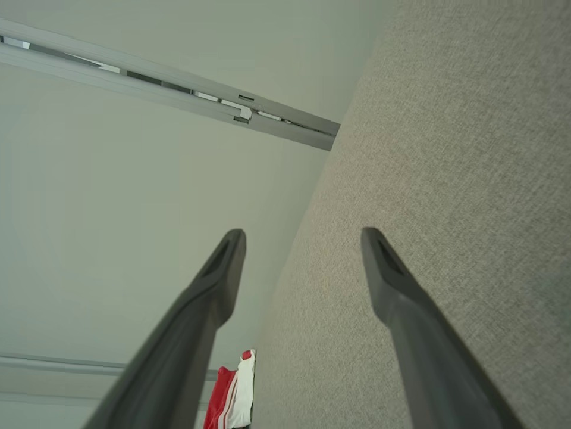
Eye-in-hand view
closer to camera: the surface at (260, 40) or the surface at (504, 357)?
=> The surface at (504, 357)
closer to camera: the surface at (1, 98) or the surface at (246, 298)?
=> The surface at (1, 98)
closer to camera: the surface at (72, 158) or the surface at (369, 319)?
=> The surface at (369, 319)
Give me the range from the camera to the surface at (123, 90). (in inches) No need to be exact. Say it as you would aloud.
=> Twenty-three inches
